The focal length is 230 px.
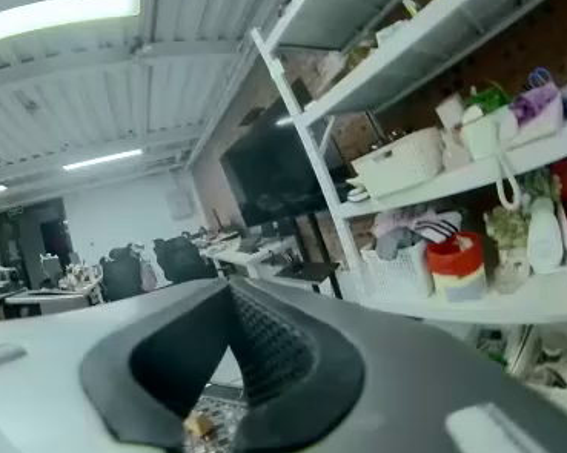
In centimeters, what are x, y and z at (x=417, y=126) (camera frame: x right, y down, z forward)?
(75.1, -49.5, 114.0)

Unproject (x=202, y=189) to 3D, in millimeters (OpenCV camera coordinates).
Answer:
(-1722, -745, 4680)

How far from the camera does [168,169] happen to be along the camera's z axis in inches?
185.63

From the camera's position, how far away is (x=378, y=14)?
0.912 m

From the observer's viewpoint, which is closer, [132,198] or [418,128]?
[418,128]

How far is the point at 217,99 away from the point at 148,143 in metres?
1.398

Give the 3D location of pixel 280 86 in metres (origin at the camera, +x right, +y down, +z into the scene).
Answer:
(0.008, -0.645, 0.956)

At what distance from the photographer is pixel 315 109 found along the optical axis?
2.847ft

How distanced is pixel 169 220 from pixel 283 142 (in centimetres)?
419.7

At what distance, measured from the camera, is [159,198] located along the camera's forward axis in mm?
4617

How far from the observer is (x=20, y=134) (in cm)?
155.4

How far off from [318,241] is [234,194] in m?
0.893

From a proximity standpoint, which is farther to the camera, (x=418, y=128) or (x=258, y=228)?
(x=258, y=228)

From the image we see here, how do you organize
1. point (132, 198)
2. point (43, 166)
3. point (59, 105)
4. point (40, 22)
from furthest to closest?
1. point (132, 198)
2. point (43, 166)
3. point (59, 105)
4. point (40, 22)

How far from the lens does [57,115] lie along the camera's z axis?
1663 mm

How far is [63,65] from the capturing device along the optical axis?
1014mm

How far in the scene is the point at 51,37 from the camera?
0.790m

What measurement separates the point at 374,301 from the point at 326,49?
134.6 centimetres

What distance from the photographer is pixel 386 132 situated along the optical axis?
1.281 m

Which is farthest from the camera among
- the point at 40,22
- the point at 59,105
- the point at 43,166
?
the point at 43,166

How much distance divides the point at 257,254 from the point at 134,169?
12.466 feet

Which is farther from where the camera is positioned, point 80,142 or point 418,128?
point 80,142

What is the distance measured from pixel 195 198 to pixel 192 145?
1.317 m
